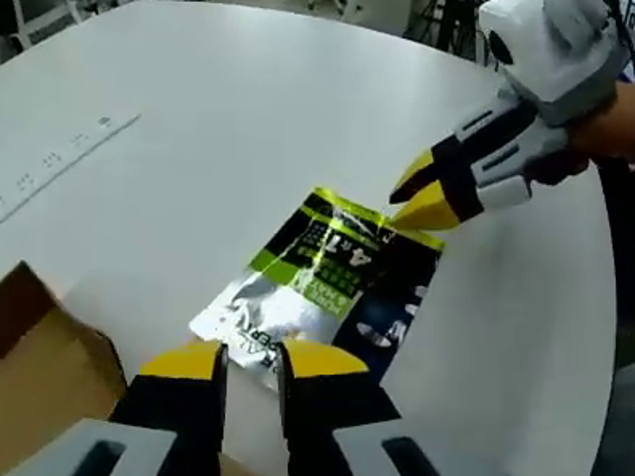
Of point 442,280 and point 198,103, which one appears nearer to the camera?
point 442,280

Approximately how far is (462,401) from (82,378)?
24.5cm

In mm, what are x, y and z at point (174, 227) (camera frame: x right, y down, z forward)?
(-113, -7, 254)

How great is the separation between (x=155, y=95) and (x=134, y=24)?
0.388 metres

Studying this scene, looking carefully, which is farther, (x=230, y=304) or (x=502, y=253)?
(x=502, y=253)

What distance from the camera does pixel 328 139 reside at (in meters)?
0.335

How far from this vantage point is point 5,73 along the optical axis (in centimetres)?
43.7

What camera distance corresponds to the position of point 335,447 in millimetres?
64

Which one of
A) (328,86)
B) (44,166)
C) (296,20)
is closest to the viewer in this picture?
(44,166)

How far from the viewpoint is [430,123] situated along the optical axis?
0.371m

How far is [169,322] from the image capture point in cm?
20.8

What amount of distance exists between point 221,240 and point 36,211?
194mm

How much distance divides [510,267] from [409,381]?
135 millimetres

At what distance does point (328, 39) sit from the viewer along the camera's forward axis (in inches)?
20.00

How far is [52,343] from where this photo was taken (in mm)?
174

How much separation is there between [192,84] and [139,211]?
8.73 inches

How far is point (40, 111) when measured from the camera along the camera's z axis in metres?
0.344

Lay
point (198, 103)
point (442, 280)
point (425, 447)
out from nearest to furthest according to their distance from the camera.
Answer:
point (425, 447)
point (442, 280)
point (198, 103)

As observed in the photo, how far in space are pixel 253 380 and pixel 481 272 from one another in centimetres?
18.9

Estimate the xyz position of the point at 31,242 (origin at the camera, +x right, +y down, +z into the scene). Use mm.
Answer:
(-250, 13, 224)

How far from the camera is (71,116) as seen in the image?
0.338 m

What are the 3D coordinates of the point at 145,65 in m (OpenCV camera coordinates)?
(-0.259, -0.265, 0.426)

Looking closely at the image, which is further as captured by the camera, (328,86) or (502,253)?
(328,86)
